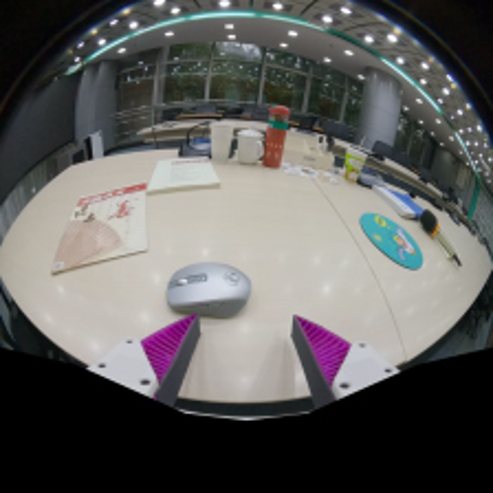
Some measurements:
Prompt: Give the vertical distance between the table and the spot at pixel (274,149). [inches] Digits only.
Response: 2.7

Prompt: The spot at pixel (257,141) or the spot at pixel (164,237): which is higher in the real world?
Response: spot at pixel (257,141)

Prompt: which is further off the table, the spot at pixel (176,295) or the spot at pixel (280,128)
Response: spot at pixel (280,128)

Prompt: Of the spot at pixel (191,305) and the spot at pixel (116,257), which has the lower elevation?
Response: spot at pixel (116,257)

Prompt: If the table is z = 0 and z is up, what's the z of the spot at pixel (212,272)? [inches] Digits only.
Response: 1.4

